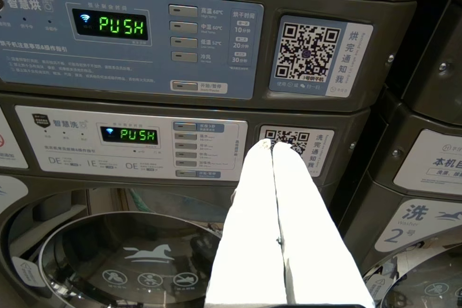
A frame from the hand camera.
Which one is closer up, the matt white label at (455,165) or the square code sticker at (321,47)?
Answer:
The square code sticker.
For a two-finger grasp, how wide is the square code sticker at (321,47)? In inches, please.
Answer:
Roughly 3.9 in.
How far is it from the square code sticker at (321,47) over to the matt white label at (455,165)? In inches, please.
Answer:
Roughly 11.0 in.
